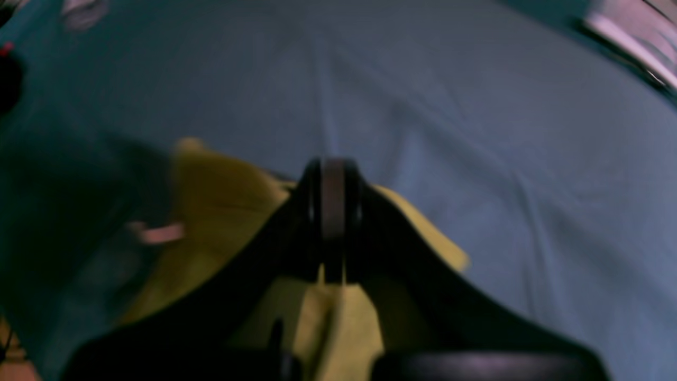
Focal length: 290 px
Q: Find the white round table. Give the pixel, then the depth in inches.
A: I can't see the white round table here.
Q: From where this photo was taken, how far away is the spot at <600, 103>? Tell me briefly.
A: Around 10.6 inches.
Q: Point to the table.
A: <476, 133>
